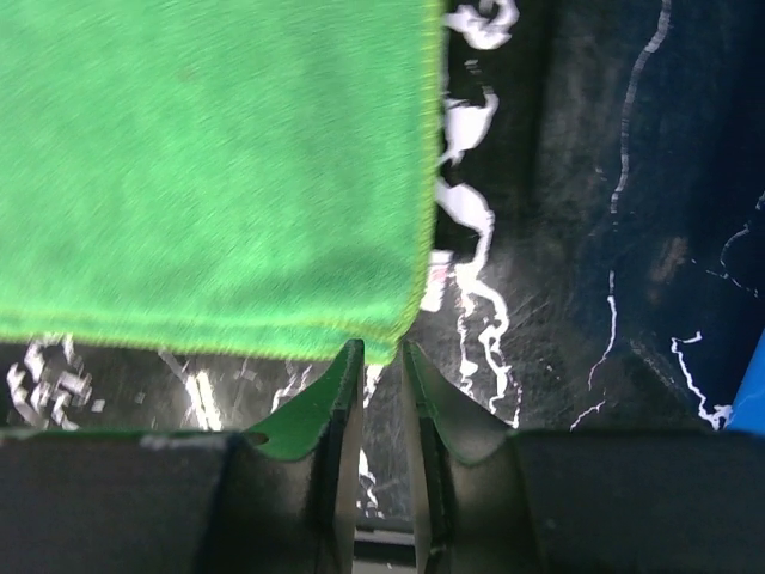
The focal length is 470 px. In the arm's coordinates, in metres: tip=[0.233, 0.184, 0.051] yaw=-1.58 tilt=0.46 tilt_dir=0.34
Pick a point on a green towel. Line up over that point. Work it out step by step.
Green towel: pixel (215, 156)
Going straight down, the gripper lands at: (398, 302)
Error right in the image: about -0.064 m
Error up in the image: about 0.054 m
Image right, in the arm's axes = (cos(yaw), sin(yaw)) = (cos(-1.58), sin(-1.58)) = (-0.009, -1.000)
Image up, in the arm's axes = (-sin(yaw), cos(yaw)) = (1.000, -0.009)
Move = error right * image right + error up * image up = -0.064 * (-0.009, -1.000) + 0.054 * (1.000, -0.009) = (0.055, 0.064) m
Target = tip + move = (0.233, 0.184) + (0.055, 0.064) = (0.288, 0.248) m
Distance to move = sqrt(0.055^2 + 0.064^2) = 0.084 m
Lined up before moving (within 0.02 m)? 0.084 >= 0.02, so no
